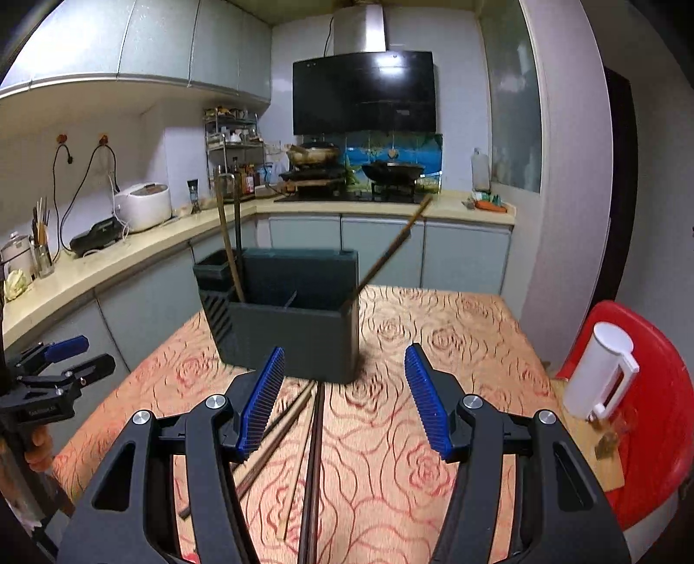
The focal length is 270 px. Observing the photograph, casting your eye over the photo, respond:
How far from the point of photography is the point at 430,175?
144.6cm

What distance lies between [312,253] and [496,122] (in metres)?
1.420

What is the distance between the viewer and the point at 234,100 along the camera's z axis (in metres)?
1.216

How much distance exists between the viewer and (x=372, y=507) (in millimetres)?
184

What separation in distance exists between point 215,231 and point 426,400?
3.587 feet

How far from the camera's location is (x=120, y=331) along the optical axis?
580 millimetres

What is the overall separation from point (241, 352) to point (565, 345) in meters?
1.146

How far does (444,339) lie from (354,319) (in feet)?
0.627

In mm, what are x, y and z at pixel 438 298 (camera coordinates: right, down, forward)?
(199, 28, 544)

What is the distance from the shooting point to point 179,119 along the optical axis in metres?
1.002

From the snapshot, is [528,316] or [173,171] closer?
[528,316]

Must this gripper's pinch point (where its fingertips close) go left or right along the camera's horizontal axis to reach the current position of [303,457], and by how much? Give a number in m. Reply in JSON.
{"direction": "left", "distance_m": 0.045}

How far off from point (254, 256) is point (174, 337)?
10.79 inches

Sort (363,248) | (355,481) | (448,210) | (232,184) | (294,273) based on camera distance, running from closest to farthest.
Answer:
1. (355,481)
2. (294,273)
3. (448,210)
4. (363,248)
5. (232,184)

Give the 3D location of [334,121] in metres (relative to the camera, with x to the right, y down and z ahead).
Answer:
(-0.062, -0.951, 1.345)

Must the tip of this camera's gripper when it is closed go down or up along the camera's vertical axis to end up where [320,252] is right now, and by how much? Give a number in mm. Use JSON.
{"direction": "up", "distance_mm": 78}

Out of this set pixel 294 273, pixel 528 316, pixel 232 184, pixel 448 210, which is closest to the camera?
pixel 294 273

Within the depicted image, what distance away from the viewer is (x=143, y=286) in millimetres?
670

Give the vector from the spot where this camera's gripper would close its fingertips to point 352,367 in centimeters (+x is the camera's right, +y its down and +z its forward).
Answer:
(0.9, 7.1, 21.1)

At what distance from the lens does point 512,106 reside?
804 mm

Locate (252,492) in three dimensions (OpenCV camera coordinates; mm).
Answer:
(-92, 206, 194)

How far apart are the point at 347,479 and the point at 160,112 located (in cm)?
158.0

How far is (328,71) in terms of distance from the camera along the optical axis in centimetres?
119.9

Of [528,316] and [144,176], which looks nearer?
[528,316]

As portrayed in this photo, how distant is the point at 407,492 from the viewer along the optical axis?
0.197m

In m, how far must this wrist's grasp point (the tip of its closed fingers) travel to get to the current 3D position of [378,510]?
0.182

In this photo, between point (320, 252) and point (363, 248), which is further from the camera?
point (363, 248)
